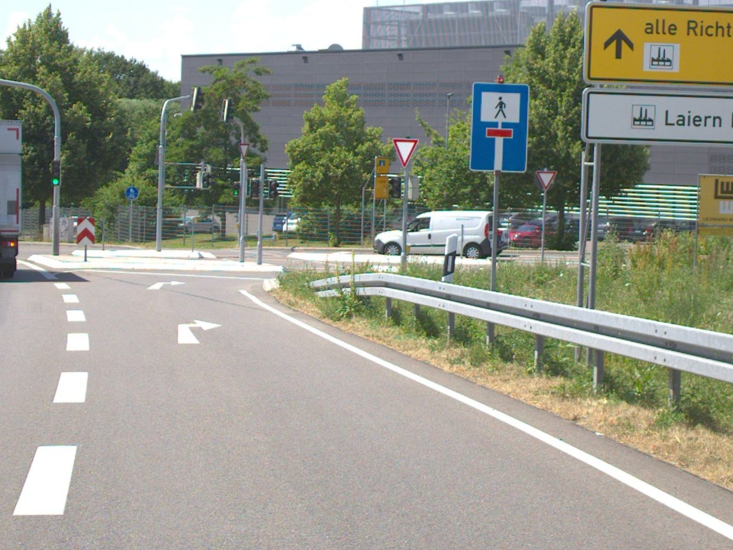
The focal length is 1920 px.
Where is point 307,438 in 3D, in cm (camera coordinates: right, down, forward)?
(-41, 112, 1324)

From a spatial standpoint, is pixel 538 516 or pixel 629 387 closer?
pixel 538 516

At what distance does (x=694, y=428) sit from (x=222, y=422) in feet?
11.3

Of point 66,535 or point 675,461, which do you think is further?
point 675,461

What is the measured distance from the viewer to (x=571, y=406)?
1529 cm

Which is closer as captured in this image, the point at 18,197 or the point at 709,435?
the point at 709,435

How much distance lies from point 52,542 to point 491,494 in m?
2.76

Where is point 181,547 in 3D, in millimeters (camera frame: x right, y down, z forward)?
(-862, 1258, 8913)

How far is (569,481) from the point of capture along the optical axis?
36.8ft

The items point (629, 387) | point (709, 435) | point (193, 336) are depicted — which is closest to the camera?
point (709, 435)

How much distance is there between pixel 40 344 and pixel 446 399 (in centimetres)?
778

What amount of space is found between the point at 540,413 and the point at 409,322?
34.5 ft

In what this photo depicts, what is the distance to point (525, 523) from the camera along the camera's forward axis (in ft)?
31.6

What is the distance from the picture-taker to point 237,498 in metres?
10.5

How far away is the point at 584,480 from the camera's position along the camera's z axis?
11.2 metres

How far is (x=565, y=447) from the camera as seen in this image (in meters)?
12.9

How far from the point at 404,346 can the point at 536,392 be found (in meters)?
5.95

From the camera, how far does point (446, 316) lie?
23545 millimetres

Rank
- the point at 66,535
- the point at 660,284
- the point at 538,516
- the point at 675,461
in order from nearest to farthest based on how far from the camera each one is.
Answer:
the point at 66,535
the point at 538,516
the point at 675,461
the point at 660,284

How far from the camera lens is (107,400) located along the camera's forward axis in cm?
1574

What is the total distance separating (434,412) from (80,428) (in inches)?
114

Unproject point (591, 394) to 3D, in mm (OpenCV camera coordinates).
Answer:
(1832, 968, 15717)

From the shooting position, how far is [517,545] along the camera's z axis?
9.03 metres
